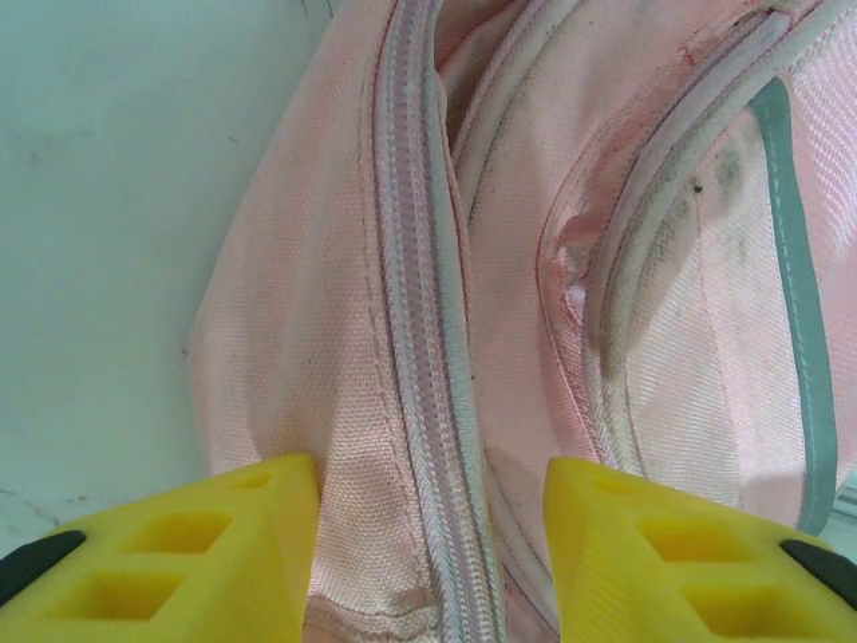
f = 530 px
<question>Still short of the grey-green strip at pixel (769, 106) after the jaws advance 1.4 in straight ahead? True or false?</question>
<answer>true</answer>
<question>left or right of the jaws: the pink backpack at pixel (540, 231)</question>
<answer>right</answer>
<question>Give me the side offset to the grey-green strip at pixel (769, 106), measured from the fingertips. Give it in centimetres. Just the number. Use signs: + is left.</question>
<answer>-8.2</answer>
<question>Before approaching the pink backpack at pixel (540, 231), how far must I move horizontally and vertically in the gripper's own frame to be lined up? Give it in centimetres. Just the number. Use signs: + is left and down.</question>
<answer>[-2.5, -2.9]</answer>
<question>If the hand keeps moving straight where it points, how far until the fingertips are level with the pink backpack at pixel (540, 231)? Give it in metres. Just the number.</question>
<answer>0.052</answer>
